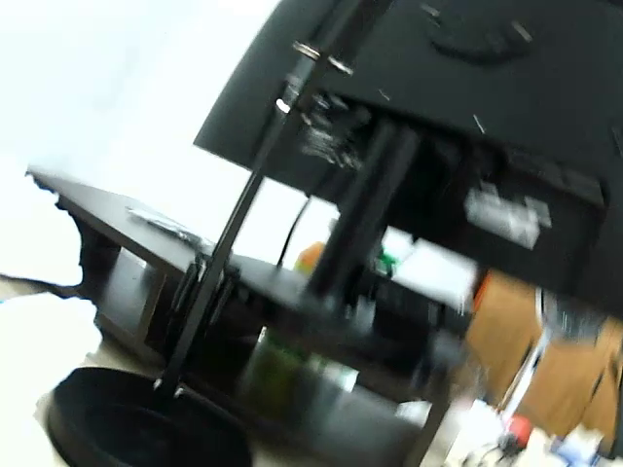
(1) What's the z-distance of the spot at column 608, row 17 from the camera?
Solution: It's roughly 330 millimetres from the lens.
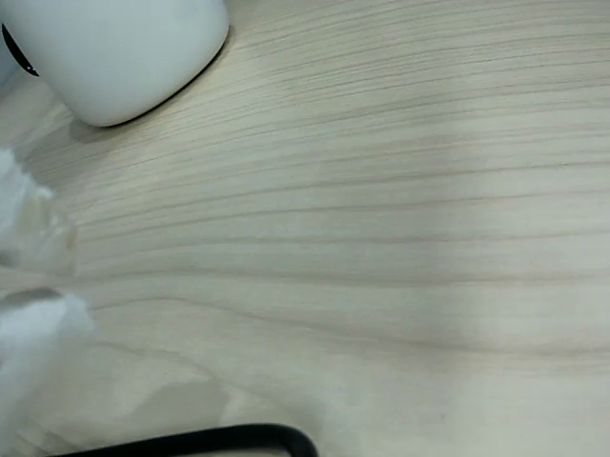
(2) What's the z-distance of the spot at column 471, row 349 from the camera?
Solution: It's roughly 99 millimetres from the lens.
